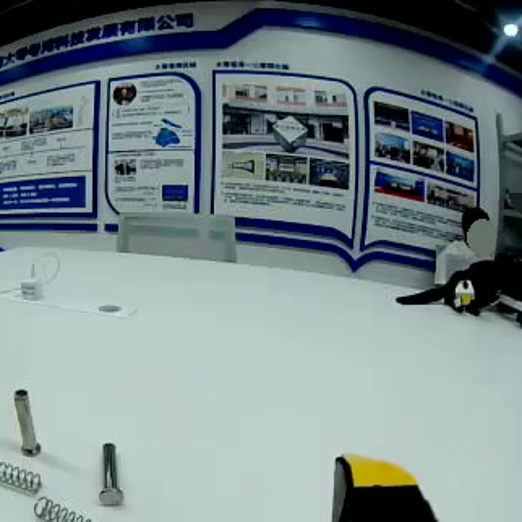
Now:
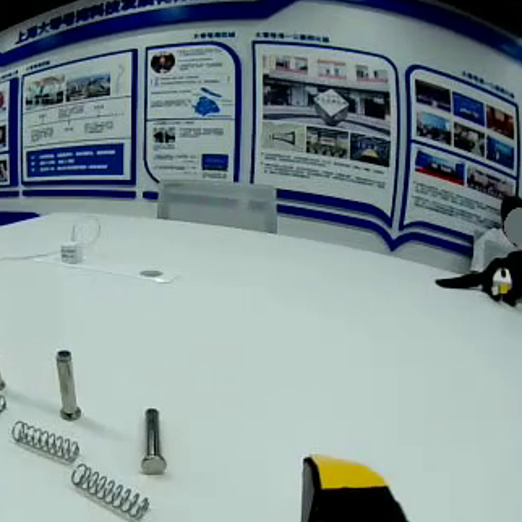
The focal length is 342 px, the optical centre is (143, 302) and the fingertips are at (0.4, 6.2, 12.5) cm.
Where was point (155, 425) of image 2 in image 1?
[112, 459]
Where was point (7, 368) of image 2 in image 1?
out of view
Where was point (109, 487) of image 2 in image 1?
[70, 518]
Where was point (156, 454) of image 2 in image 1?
[113, 487]
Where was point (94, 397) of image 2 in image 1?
[53, 435]
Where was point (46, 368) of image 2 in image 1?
[6, 406]
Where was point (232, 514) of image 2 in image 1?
out of view
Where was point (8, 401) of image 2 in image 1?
out of view
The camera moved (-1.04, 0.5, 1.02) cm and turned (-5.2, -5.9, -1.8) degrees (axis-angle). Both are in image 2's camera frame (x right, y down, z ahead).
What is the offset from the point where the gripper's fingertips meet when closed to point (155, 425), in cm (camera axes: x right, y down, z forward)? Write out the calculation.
In image 1: (112, 459)
Lens distortion: too large to triangulate
Depth ≈ 23.9 cm
Right of the camera ≈ 0.9 cm
Down from the camera ≈ 9.0 cm
Offset = (right, down, depth) - fingertips = (0.9, 9.0, 23.9) - (0.4, 6.2, 12.5) = (0.5, 2.8, 11.4) cm
If I closed now, would that point be between the fingertips? no
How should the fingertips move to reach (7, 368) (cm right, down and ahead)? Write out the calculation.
In image 1: out of view, so can't triangulate
Depth ≈ 32.3 cm
Right of the camera ≈ -13.9 cm
Down from the camera ≈ 6.7 cm
Offset = (right, down, depth) - fingertips = (-13.9, 6.7, 32.3) - (0.4, 6.2, 12.5) = (-14.3, 0.5, 19.8) cm
If I closed now, would that point be between the fingertips? no
